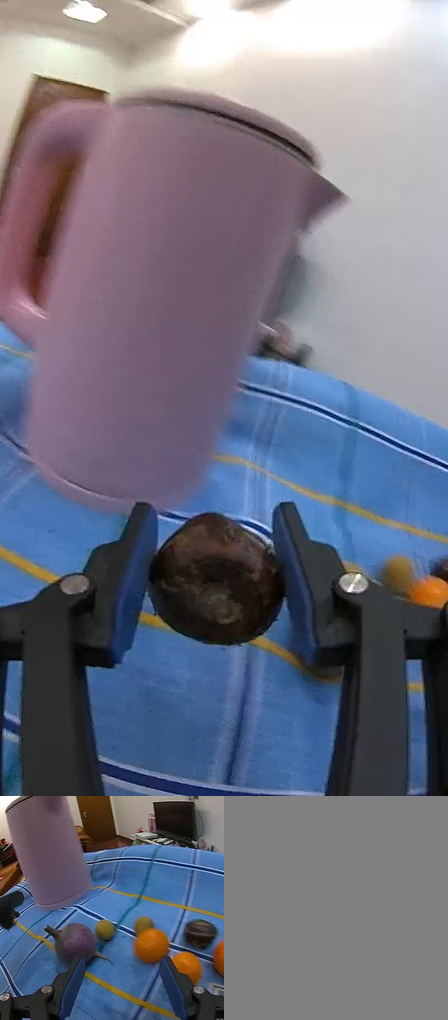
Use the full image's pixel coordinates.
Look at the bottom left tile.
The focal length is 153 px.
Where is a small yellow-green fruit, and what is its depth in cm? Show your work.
Location: (105, 929)
Edge pixels: (95, 925), (114, 933)
Apparent size = sqrt((114 - 95)**2 + (933 - 925)**2) = 21 px
Real size ~ 2.6 cm
Distance = focal length * real size / apparent size = 153 * 2.6 / 21 = 18.9 cm
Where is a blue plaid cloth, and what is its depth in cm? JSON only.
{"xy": [194, 888], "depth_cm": 22.8}
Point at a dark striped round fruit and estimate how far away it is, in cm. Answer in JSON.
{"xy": [201, 934], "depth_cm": 15.2}
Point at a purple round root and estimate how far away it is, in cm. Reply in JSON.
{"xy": [75, 942], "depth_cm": 15.1}
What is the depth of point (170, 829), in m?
1.580
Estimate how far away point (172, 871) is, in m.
0.249
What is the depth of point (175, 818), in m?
1.388
